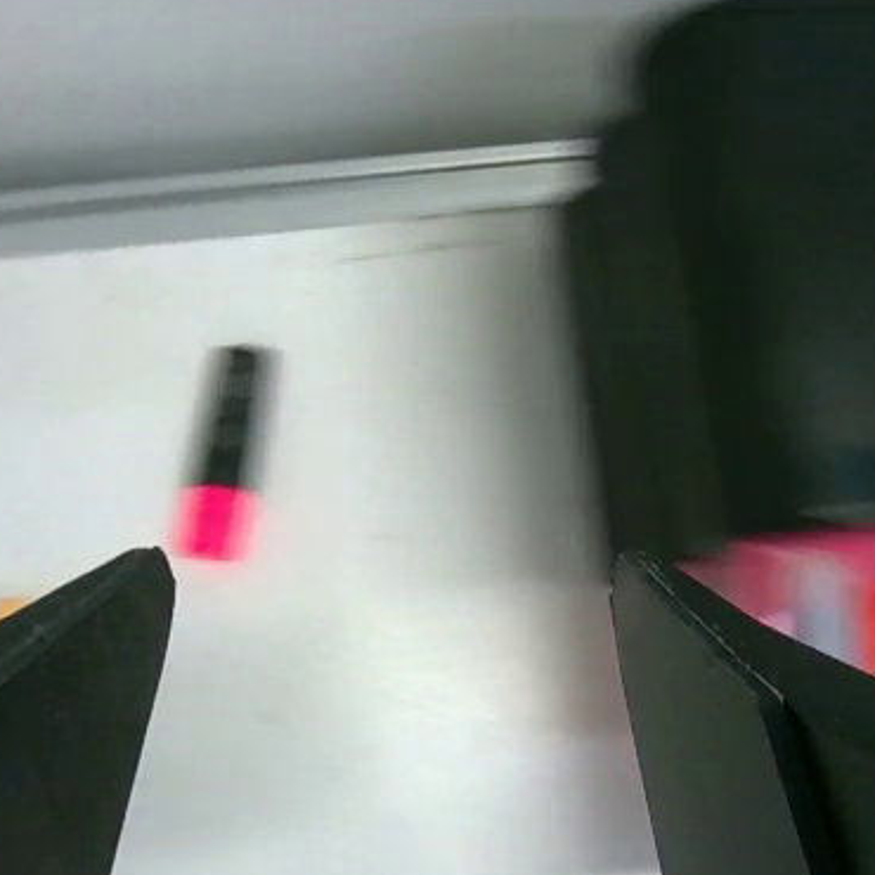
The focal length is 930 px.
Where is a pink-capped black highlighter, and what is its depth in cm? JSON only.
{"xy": [216, 514], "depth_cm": 42.7}
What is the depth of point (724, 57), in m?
0.311
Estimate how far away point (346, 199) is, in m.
0.491
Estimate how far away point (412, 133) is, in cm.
50.8
